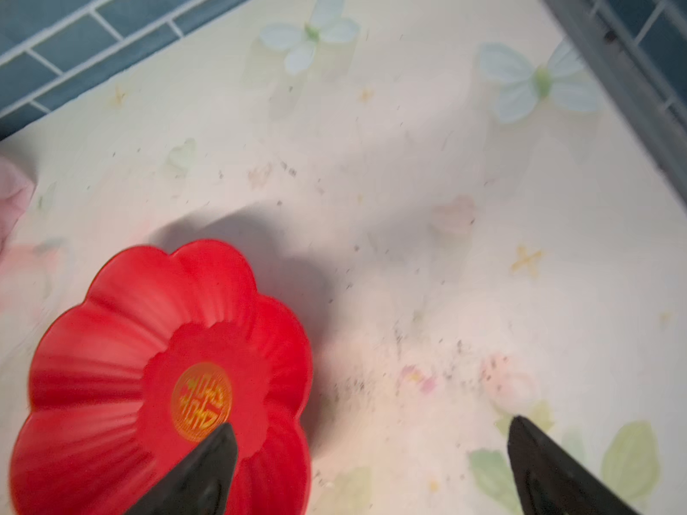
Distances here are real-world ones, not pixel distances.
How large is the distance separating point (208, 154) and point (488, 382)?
1.137ft

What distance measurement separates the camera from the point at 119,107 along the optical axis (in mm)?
393

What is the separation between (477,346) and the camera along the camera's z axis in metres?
0.216

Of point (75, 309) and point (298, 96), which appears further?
point (298, 96)

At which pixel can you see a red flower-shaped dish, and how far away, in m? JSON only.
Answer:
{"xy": [128, 320], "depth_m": 0.257}

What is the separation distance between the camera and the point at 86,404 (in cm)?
24.4

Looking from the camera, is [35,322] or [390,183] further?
[35,322]

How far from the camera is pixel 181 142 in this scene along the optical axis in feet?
1.153

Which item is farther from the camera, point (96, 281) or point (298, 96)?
point (298, 96)

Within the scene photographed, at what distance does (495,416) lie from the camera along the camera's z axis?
0.202 meters

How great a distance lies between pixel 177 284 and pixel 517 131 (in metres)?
0.319

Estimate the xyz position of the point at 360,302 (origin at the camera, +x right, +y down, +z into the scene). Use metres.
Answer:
(0.016, 0.038, 0.250)

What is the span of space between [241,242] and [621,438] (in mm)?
341

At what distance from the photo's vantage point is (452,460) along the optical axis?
203mm

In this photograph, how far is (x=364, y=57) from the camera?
0.313 m

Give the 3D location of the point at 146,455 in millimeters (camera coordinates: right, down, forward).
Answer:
(-160, 153, 247)

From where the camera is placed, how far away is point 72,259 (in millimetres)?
353

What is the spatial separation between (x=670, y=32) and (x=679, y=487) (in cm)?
35.0
